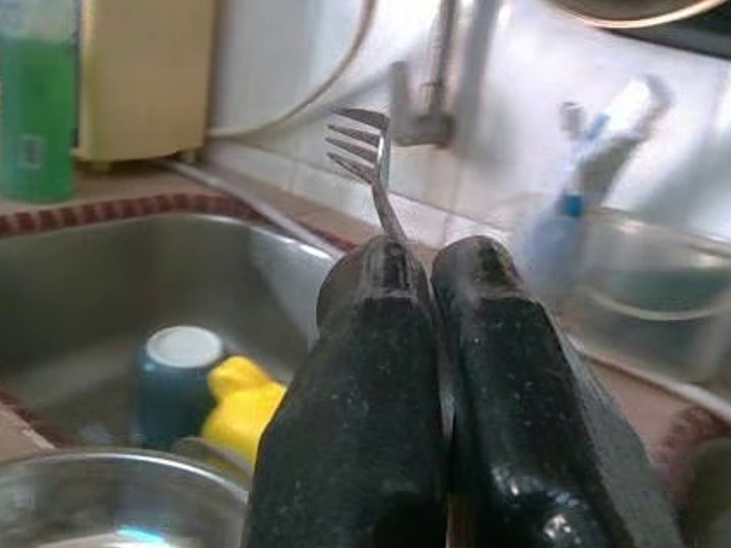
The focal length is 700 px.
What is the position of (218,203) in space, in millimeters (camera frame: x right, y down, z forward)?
(-144, -70, 675)

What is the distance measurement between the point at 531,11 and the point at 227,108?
0.360m

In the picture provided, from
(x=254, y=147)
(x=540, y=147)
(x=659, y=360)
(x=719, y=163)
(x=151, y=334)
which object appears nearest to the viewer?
(x=659, y=360)

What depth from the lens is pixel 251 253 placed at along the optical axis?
2.153 ft

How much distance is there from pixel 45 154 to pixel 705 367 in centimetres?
51.8

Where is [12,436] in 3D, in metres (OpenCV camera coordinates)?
(-0.151, 0.069, 0.301)

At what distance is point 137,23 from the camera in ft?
2.098

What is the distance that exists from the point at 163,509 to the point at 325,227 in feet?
1.379

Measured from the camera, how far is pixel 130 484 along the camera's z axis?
0.828 feet

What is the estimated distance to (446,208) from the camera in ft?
2.066

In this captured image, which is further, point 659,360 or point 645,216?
point 645,216

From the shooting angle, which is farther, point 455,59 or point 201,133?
point 201,133

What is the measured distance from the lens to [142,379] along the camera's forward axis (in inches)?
20.46

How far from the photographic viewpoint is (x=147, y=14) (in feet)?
2.117

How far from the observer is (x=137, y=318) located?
649mm

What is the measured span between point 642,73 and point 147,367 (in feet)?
1.400

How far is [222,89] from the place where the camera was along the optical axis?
76.3cm
